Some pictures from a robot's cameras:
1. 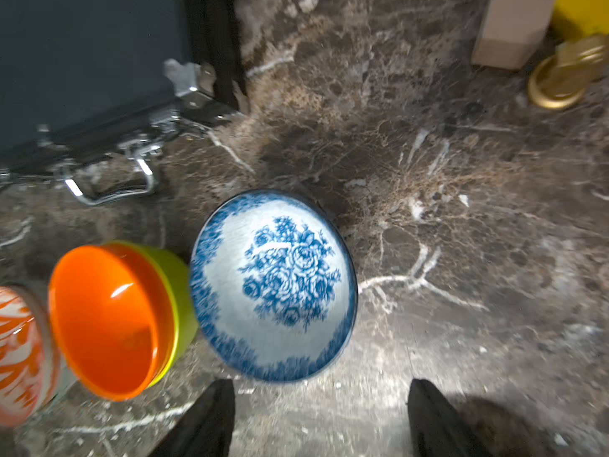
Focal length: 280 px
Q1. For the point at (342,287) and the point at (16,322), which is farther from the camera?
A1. The point at (16,322)

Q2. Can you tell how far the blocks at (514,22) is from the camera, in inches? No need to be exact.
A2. 6 inches

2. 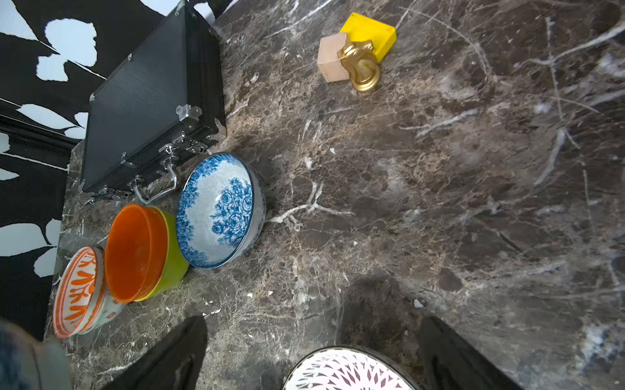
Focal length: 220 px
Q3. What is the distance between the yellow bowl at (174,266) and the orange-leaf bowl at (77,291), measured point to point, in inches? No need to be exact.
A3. 9 inches

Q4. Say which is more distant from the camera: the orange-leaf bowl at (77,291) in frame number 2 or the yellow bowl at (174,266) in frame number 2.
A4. The orange-leaf bowl

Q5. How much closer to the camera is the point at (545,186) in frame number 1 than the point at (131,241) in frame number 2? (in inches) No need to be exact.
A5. 5 inches

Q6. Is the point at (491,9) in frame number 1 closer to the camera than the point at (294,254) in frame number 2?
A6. Yes

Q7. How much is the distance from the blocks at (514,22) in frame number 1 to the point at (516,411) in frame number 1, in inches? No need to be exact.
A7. 9 inches

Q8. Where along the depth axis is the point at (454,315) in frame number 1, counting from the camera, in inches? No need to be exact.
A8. 8 inches

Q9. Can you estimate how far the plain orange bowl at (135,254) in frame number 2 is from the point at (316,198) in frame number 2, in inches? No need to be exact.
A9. 10 inches

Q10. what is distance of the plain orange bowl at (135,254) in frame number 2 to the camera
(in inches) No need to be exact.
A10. 12 inches

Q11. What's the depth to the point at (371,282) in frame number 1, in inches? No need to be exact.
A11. 8 inches

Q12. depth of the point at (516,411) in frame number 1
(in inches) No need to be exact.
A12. 7 inches

